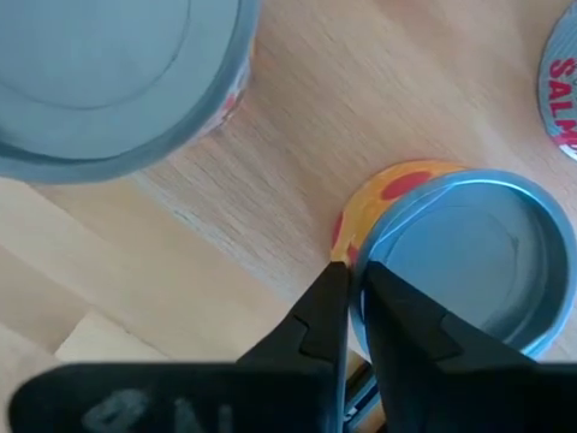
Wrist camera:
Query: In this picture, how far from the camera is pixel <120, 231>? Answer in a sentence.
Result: The camera is 0.274 m from pixel <120, 231>.
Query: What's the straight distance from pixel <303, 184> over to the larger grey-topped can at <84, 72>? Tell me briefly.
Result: Somewhere around 0.075 m.
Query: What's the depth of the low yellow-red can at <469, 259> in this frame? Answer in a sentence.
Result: The camera is 0.114 m from the low yellow-red can at <469, 259>.
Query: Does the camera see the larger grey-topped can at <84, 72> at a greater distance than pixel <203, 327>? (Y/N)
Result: N
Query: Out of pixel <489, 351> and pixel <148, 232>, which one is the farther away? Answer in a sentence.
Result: I'd go with pixel <148, 232>.
